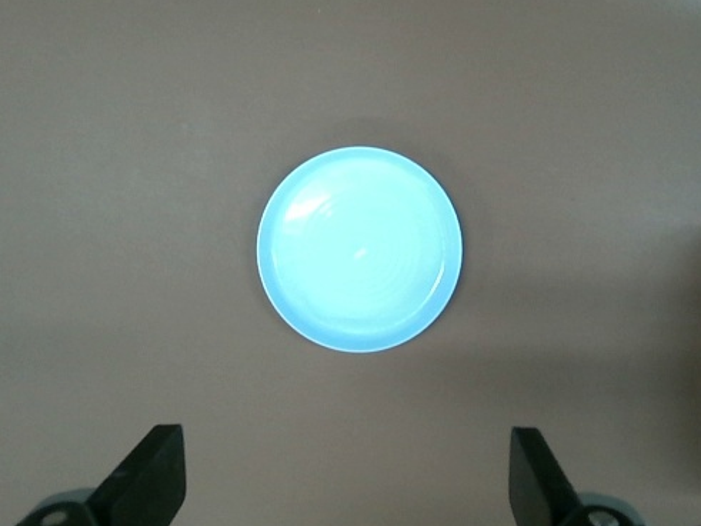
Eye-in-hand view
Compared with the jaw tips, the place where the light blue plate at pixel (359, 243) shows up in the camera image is higher.
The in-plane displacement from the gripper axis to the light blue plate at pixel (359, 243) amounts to 1.1 cm to the left and 3.6 cm up.
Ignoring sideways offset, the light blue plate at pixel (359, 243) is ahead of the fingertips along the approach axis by 35.4 cm.
